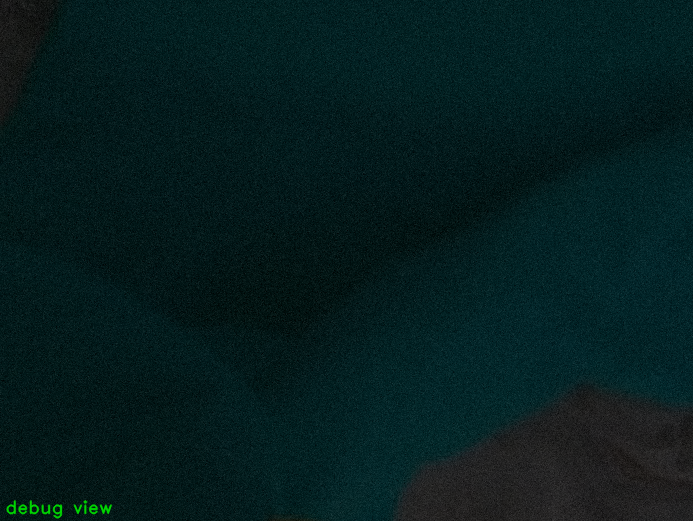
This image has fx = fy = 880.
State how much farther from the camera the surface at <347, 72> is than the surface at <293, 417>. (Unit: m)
about 0.039 m
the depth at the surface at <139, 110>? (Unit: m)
about 0.197 m
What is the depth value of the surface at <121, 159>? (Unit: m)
about 0.194 m
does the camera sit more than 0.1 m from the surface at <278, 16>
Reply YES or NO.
YES
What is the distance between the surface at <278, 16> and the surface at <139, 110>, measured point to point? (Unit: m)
about 0.046 m
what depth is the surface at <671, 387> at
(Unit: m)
about 0.275 m
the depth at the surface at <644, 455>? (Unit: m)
about 0.282 m
